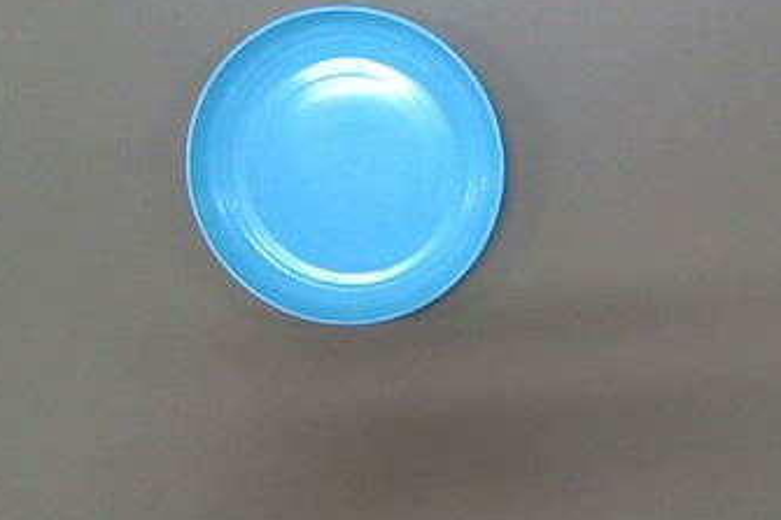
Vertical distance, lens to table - 58.1 cm
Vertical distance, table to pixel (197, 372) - 0.0 cm
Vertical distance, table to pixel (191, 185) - 2.4 cm
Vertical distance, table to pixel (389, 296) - 1.6 cm
